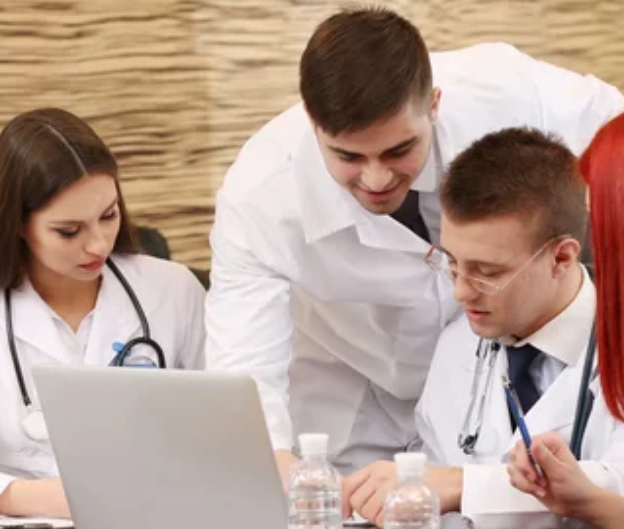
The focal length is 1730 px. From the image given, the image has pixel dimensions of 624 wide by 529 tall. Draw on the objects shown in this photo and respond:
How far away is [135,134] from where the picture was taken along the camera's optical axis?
4.51 m

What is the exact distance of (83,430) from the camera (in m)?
2.47

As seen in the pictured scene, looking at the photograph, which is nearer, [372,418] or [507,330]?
[507,330]

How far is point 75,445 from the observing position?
8.18 feet

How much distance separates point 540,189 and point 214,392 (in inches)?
31.9

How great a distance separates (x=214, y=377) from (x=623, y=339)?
0.54 metres

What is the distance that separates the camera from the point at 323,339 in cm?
368

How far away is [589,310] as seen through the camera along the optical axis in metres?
2.90

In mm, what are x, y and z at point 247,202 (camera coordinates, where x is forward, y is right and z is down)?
(3387, -126, -120)

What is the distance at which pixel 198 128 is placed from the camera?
15.1 ft

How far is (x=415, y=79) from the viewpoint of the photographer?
2999 millimetres

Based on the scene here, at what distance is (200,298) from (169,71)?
41.8 inches

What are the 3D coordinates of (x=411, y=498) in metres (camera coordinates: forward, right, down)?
(2.12, 0.12, 0.29)

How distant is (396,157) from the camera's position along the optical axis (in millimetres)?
3049

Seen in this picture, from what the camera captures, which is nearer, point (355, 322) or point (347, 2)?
point (355, 322)

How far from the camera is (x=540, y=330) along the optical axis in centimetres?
287

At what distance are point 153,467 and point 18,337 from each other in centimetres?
105

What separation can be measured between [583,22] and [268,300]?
7.16 ft

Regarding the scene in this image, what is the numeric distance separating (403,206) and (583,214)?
605 mm

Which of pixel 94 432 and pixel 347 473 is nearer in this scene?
pixel 94 432

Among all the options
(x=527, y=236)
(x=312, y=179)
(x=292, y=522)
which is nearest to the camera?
(x=292, y=522)

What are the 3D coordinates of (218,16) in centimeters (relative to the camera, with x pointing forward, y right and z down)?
(463, -25, -66)

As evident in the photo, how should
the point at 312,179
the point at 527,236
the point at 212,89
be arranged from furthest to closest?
the point at 212,89 > the point at 312,179 > the point at 527,236
